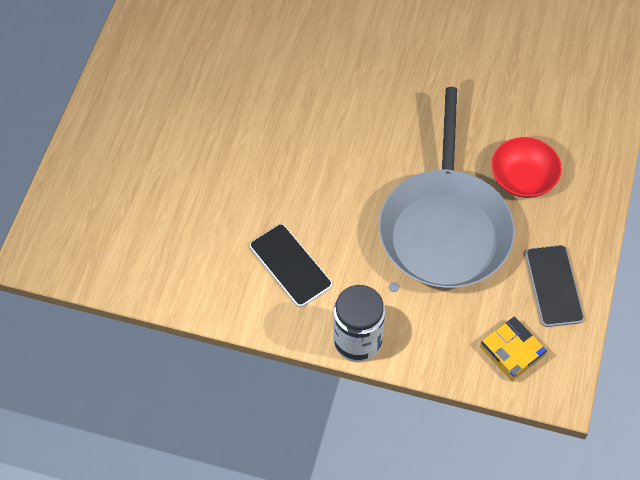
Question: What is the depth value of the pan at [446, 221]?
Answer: ~2.22 meters.

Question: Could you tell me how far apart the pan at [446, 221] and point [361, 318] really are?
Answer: ~0.33 meters.

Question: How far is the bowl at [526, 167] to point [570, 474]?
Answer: ~1.01 meters.

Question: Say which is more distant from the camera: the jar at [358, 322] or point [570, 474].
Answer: Point [570, 474].

